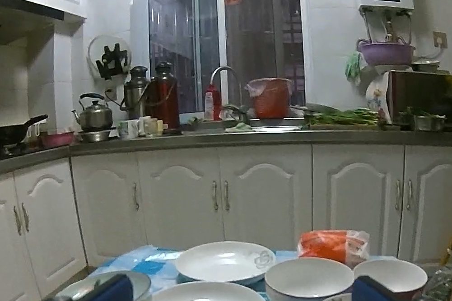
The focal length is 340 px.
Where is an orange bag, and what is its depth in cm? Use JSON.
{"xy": [347, 248], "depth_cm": 48.5}
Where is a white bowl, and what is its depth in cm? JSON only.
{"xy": [296, 284], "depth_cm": 45.3}
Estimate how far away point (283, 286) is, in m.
0.448
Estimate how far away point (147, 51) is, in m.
1.864
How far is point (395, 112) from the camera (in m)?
1.274
